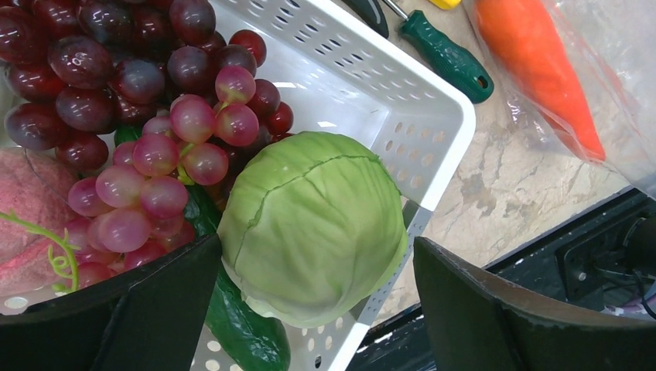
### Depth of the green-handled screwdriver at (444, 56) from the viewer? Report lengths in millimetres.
240

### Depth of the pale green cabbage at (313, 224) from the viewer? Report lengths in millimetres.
131

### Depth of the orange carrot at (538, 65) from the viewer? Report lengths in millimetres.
265

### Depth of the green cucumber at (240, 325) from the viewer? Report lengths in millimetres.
180

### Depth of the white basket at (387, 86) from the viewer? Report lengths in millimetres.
202

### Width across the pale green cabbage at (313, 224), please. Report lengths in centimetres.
8.4

